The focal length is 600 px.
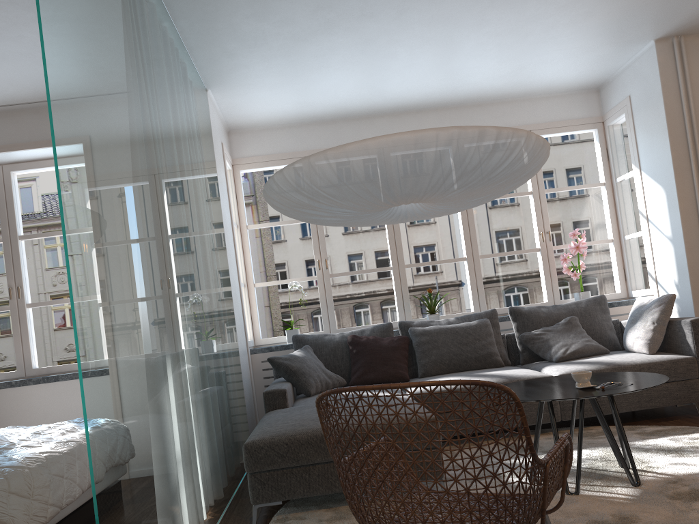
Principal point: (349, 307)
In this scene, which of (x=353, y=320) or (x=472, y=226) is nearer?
(x=472, y=226)

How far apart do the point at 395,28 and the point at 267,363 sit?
108 inches

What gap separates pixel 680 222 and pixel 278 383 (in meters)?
3.29

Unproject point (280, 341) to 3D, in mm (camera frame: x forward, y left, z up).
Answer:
(5418, 616, -306)

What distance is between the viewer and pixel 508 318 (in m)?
5.19

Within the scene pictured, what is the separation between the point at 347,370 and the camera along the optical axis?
4.68m

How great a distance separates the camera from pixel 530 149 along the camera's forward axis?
269 centimetres

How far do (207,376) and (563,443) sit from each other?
1.94m

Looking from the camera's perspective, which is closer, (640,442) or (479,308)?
(640,442)

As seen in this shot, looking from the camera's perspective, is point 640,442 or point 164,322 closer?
point 164,322

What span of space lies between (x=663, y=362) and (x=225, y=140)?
152 inches

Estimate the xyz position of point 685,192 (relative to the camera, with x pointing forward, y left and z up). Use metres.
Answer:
(4.64, -2.58, 0.88)

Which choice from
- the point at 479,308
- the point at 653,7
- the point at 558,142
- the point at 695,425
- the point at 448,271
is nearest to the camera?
the point at 695,425

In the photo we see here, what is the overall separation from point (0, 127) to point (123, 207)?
307 cm

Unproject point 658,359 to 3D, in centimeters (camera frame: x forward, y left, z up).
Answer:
(404, -207, -35)

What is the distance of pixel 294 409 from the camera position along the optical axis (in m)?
3.64

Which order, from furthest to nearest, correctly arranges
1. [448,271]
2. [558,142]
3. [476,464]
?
1. [448,271]
2. [558,142]
3. [476,464]

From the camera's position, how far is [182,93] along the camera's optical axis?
3535mm

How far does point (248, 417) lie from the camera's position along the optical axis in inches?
178

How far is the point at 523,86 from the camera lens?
5.30 meters

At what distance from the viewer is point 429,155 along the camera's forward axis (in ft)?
8.15

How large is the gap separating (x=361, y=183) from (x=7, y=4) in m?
2.18

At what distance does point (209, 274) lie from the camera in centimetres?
367
